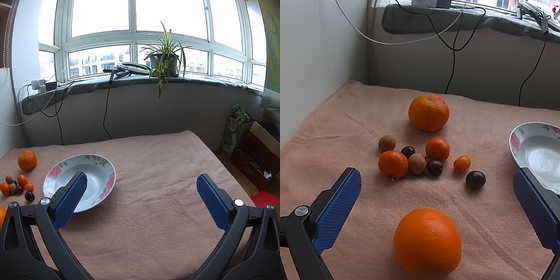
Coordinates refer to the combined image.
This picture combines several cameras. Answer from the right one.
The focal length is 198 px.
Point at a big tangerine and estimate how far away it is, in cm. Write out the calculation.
Pixel: (428, 112)
Opposite edges: (414, 98), (442, 127)
Size in the image = √((442 − 414)² + (127 − 98)²) = 40 px
Real size ≈ 7.0 cm
Distance = focal length × real size ÷ size in the image = 198 × 7.0 ÷ 40 = 34.6 cm
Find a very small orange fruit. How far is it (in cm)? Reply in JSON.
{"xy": [461, 164], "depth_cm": 27.4}
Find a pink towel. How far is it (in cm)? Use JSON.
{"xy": [488, 221], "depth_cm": 21.0}
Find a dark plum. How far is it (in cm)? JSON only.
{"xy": [475, 179], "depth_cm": 25.0}
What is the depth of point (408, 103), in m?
0.420
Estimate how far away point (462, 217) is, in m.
0.215
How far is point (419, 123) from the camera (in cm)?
33.7
